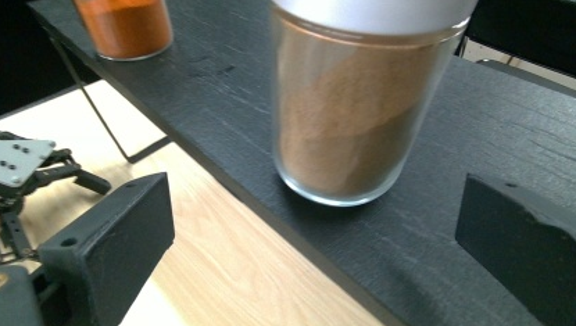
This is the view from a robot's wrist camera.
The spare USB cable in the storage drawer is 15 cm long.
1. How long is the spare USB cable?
15 cm
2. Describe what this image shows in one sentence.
A wrist-camera view of two clear jars of powder, one brown and one orange-red, on a dark shelf above a light wood surface, with dark gripper fingers on either side.
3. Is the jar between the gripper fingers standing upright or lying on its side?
It's standing upright.
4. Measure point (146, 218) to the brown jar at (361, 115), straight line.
About 7.0 cm, straight-line.
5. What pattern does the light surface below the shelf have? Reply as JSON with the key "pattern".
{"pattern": "wood grain"}
